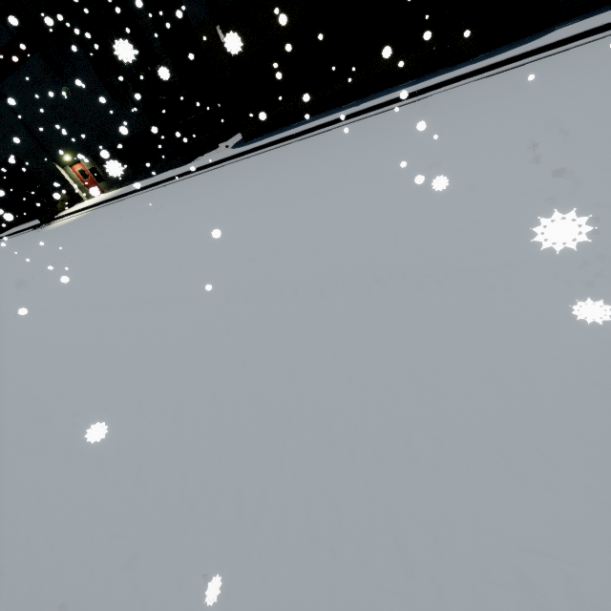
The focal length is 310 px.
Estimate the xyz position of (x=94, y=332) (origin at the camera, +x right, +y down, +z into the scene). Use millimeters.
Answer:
(-4072, 524, 5883)

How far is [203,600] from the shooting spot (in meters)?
2.07

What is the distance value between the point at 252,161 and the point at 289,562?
45.1ft

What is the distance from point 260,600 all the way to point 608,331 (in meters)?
3.25

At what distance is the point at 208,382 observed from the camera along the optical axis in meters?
3.69

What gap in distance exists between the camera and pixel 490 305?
307 centimetres

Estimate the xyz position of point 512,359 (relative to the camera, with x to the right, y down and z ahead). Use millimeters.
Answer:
(1742, 455, 2574)

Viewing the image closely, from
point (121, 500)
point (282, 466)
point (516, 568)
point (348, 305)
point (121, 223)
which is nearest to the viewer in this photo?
point (516, 568)

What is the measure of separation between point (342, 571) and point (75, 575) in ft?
7.40

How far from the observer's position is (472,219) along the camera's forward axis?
4.29 meters

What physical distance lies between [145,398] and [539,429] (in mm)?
4084

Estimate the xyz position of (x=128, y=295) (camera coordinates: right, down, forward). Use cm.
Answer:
(-389, -22, 670)

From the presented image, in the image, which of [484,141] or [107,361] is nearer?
[107,361]

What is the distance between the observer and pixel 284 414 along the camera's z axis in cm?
296

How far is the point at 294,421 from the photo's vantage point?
113 inches

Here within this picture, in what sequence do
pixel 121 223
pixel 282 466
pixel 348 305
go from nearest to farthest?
pixel 282 466
pixel 348 305
pixel 121 223

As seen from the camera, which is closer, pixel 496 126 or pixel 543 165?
pixel 543 165

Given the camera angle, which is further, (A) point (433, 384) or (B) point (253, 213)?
(B) point (253, 213)

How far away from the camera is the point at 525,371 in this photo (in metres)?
2.46

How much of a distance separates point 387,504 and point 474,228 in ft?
11.7

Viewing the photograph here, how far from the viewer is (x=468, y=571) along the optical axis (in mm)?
1745

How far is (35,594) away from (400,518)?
3.05 metres

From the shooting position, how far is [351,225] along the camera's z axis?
543 centimetres
